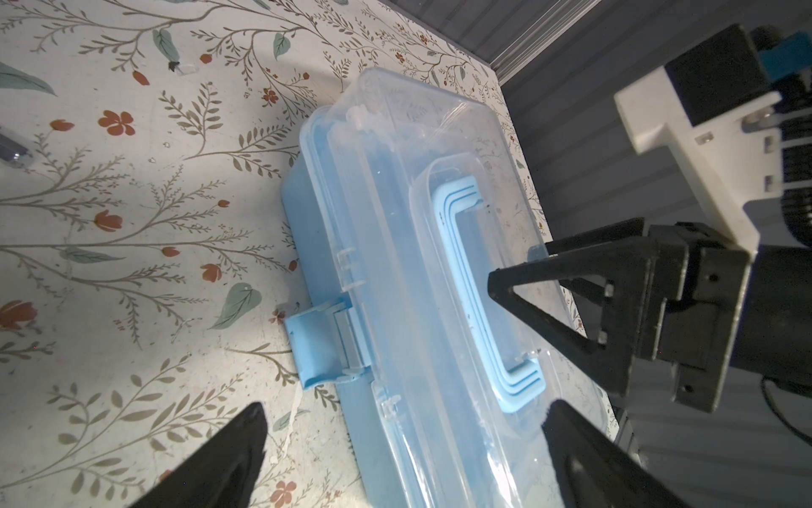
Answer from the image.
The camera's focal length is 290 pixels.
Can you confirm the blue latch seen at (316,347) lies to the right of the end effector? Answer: no
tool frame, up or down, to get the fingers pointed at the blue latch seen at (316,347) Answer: down
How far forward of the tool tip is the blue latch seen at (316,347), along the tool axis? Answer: approximately 7.8 cm
